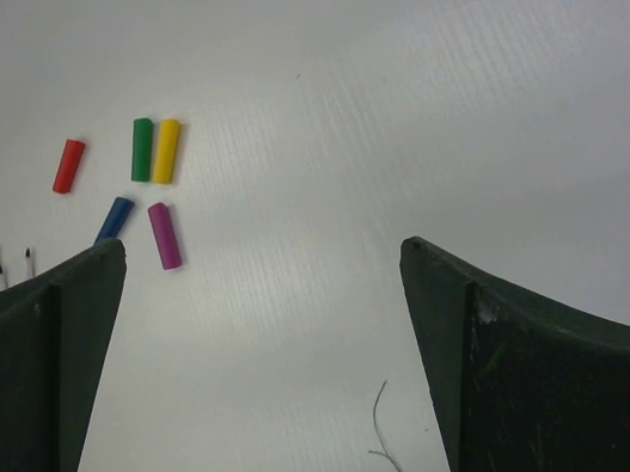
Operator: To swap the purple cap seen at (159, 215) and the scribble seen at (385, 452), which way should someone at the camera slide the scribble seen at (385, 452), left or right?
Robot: left
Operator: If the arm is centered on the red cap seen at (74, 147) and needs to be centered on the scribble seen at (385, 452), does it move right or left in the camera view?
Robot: right
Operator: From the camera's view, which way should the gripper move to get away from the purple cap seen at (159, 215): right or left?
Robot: right
